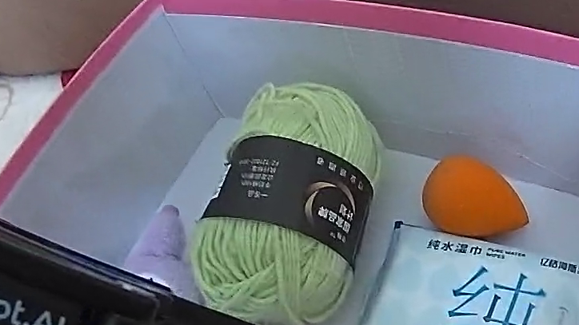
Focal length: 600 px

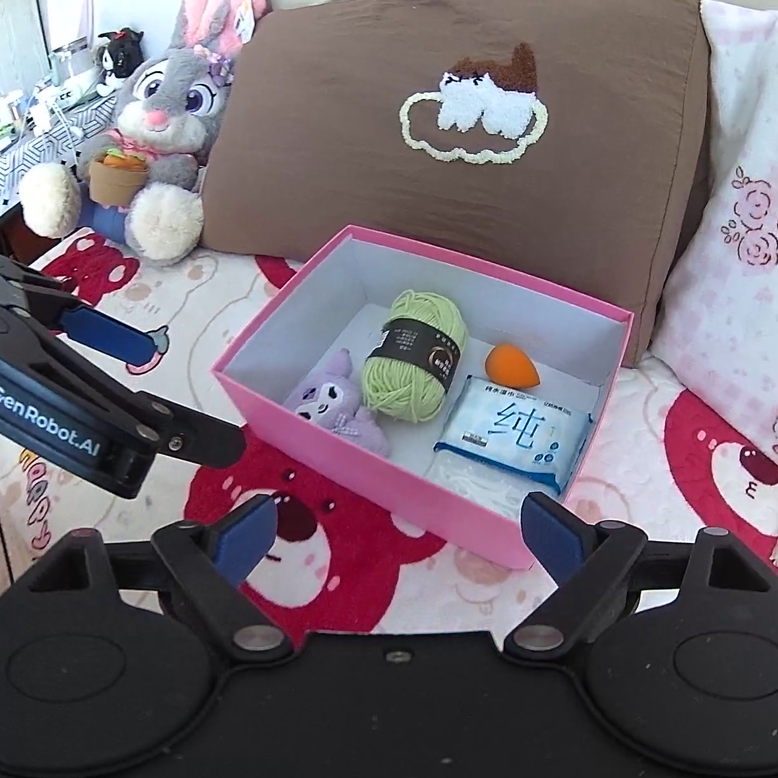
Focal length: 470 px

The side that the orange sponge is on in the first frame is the right.
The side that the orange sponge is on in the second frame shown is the right.
